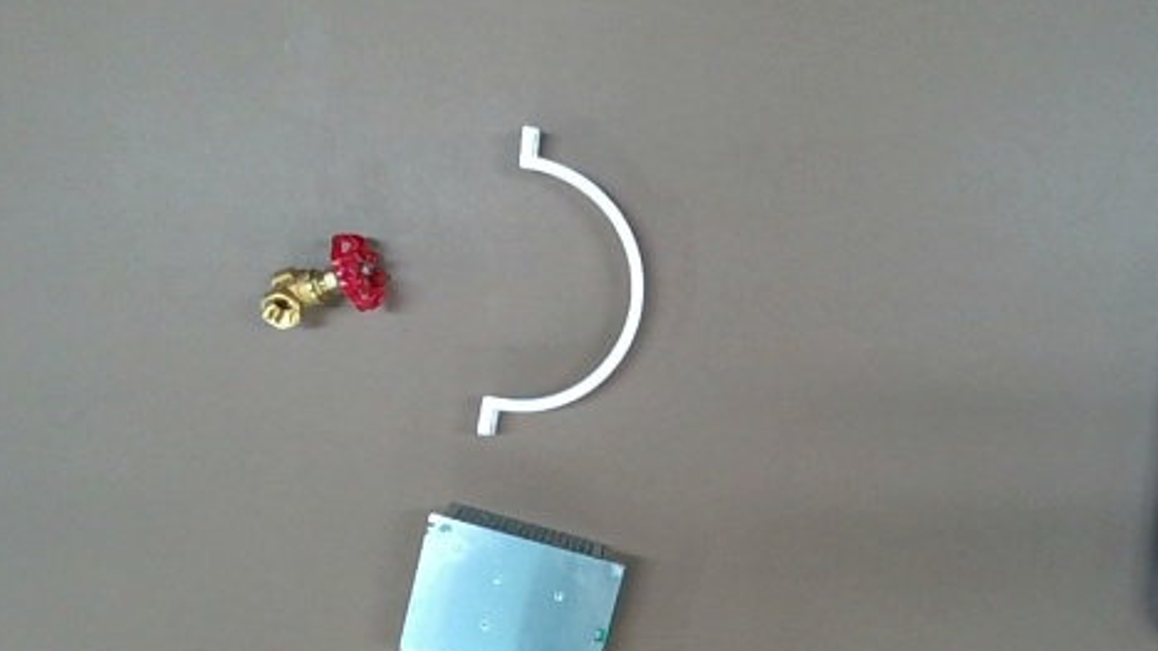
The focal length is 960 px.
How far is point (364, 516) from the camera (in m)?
0.66
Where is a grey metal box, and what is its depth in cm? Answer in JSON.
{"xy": [510, 602], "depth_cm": 62.4}
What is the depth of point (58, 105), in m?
0.63
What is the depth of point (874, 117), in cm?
60.6
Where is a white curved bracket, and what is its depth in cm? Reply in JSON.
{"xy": [533, 162], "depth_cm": 60.3}
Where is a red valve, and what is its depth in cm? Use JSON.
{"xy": [357, 261], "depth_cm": 59.6}
